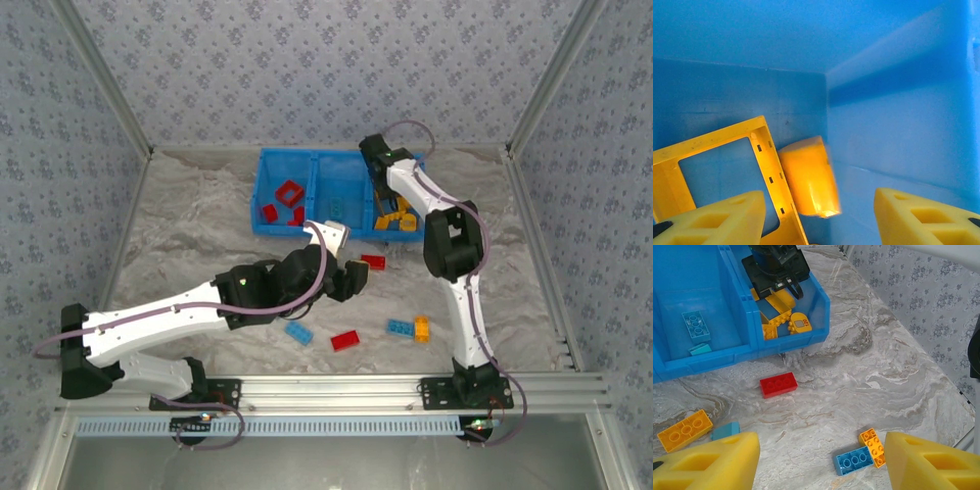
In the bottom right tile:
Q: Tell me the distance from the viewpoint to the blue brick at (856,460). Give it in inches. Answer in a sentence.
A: In this image, the depth of the blue brick at (856,460) is roughly 13.5 inches.
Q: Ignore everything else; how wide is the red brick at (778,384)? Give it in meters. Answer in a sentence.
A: The real-world width of the red brick at (778,384) is close to 0.036 meters.
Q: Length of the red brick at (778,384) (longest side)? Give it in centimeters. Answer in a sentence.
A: The longest measurement of the red brick at (778,384) is around 6.5 centimeters.
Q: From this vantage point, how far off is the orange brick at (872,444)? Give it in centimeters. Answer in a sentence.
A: In camera coordinates, the orange brick at (872,444) has a depth of 36.2 centimeters.
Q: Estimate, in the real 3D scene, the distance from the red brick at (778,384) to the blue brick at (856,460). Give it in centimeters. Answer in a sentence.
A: The red brick at (778,384) and the blue brick at (856,460) sit about 19.1 centimeters from each other.
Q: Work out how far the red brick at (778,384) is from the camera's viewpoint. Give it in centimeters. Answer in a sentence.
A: In this image, the depth of the red brick at (778,384) is roughly 36.9 centimeters.
